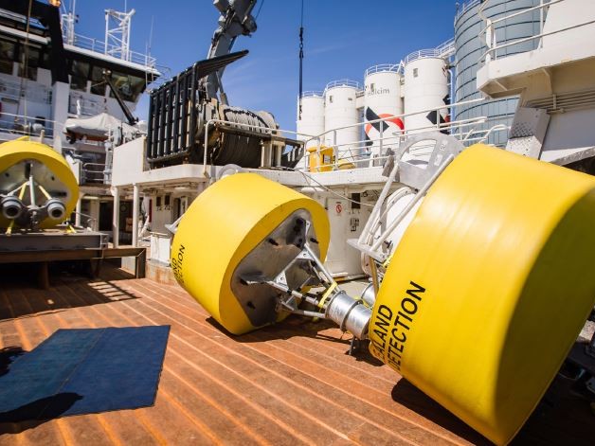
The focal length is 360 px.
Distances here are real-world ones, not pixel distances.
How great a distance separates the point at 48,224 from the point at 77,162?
8.92 metres

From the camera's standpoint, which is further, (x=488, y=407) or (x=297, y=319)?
(x=297, y=319)

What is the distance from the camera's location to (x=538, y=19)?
1664 centimetres

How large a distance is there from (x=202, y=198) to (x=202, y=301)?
4.79 feet

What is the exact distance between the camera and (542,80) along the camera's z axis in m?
5.18

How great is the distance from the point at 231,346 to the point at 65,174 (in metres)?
6.41

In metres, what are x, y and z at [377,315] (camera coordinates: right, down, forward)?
(0.62, 0.72, 2.80)

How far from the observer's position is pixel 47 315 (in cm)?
592

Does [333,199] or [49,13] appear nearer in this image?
[333,199]

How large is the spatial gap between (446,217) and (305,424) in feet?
6.56

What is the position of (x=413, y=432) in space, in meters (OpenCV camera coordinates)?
(0.92, 1.66, 2.85)

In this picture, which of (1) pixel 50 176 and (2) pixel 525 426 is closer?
(2) pixel 525 426

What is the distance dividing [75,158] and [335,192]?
47.2ft

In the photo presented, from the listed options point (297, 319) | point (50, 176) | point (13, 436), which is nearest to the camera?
point (13, 436)

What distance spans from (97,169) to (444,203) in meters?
19.8

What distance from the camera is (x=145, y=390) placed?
135 inches

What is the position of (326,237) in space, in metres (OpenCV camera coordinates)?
(0.46, 0.22, 5.70)

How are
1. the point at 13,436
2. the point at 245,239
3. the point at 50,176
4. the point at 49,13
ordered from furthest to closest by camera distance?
the point at 49,13 → the point at 50,176 → the point at 245,239 → the point at 13,436

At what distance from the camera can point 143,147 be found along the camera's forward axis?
10.8 m

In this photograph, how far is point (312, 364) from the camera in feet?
13.8

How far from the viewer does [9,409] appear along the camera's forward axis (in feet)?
10.1

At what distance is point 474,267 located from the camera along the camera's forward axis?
2302mm

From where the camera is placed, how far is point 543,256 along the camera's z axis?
2128 millimetres
